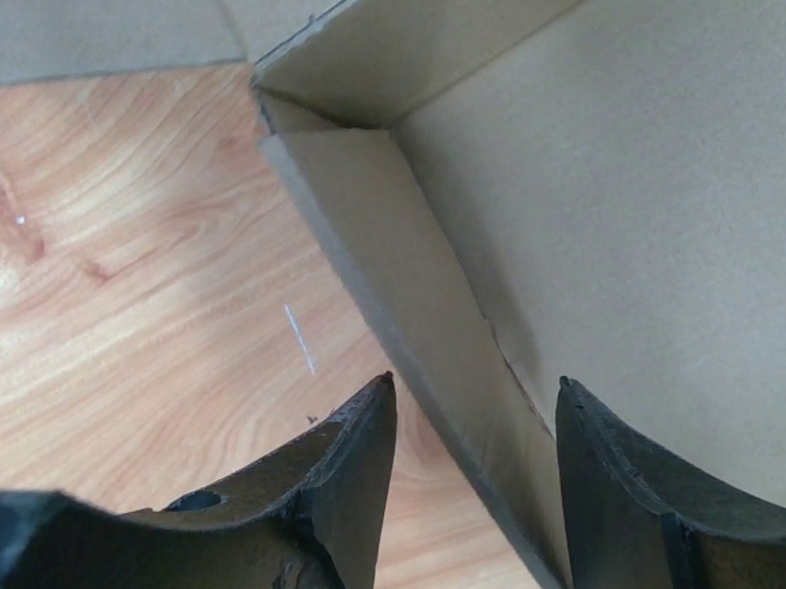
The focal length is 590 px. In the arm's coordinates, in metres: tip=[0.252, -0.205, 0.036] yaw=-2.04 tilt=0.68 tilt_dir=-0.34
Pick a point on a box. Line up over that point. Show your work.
Box: at (680, 197)
Where the gripper would land: (476, 390)
Error right in the image ≈ 0.052 m
Error up in the image ≈ 0.049 m
Image right, in the arm's axes = (cos(yaw), sin(yaw)) = (cos(-2.04), sin(-2.04)) = (-0.452, -0.892)
Image up, in the arm's axes = (-sin(yaw), cos(yaw)) = (0.892, -0.452)
Move = error right * image right + error up * image up = 0.052 * (-0.452, -0.892) + 0.049 * (0.892, -0.452) = (0.020, -0.069) m
Target = tip + move = (0.252, -0.205) + (0.020, -0.069) = (0.272, -0.274) m
Distance to move = sqrt(0.020^2 + (-0.069)^2) = 0.072 m
Lined up before the move (within 0.02 m)? 0.072 >= 0.02, so no
